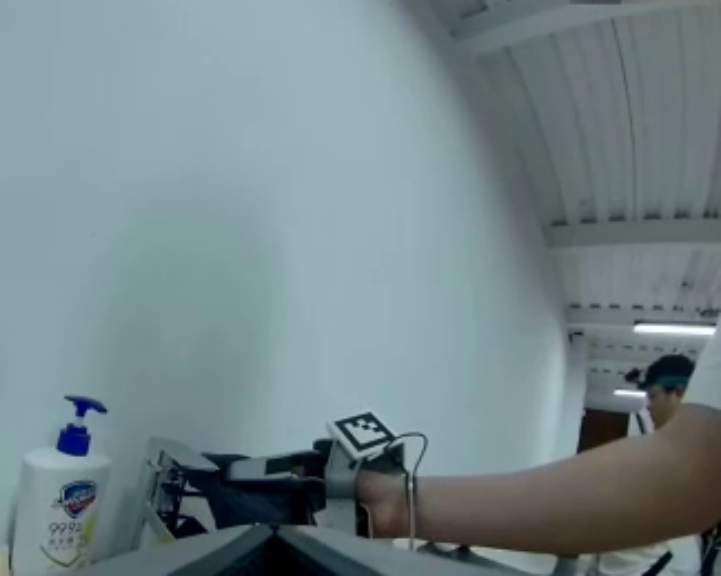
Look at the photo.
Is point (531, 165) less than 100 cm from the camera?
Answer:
no
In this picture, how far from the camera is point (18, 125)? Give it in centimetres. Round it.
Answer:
24 cm
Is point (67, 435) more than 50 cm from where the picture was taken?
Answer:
no
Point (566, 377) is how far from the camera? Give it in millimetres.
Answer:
3592 mm
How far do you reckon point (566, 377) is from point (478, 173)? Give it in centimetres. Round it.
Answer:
324 cm
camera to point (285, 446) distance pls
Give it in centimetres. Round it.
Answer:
48 cm
